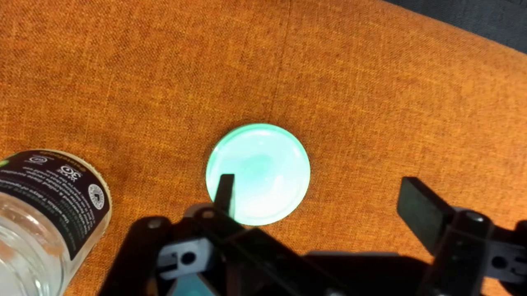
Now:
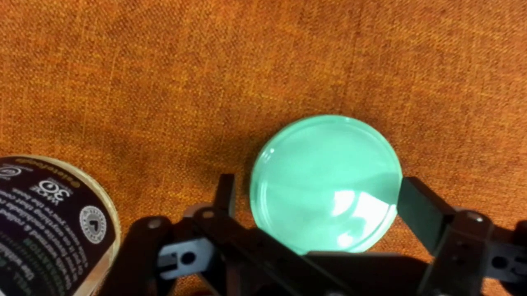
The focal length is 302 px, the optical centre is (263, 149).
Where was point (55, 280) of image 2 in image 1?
[79, 226]
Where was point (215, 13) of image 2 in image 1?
[182, 53]
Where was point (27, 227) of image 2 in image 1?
[60, 193]
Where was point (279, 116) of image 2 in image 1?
[226, 123]
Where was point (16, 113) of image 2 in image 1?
[35, 119]
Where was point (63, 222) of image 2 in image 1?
[79, 192]
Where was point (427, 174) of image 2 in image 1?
[328, 164]
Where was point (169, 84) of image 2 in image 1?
[149, 100]
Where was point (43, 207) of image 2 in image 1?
[67, 182]
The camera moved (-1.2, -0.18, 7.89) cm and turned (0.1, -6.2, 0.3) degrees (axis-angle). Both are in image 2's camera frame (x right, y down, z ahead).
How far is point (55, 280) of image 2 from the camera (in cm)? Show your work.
Match in image 1: (79, 226)
Lens distortion: small
Without the rotation = (79, 226) rotated by (-0.1, 6.2, -0.3) degrees = (122, 223)
Shift in x = 122 − 55 = 67 px
Pixels from centre = 122 − 263 = -141 px
Depth = (focal length × move right − pixels from centre × move ahead) / shift = (302 × (-1.2) − (-141) × 7.89) / 67 = (-362.4 − (-1112.49)) / 67 = 750.09 / 67 = 11.2 cm
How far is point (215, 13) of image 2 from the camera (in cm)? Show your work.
Match in image 1: (182, 53)
Lens distortion: small
Without the rotation = (182, 53) rotated by (-0.1, 6.2, -0.3) degrees = (216, 56)
Shift in y = 56 − 13 = 43 px
Pixels from centre = 56 − 149 = -93 px
Depth = (focal length × move down − pixels from centre × move ahead) / shift = (302 × (-0.18) − (-93) × 7.89) / 43 = (-54.36 − (-733.77)) / 43 = 679.41 / 43 = 15.8 cm
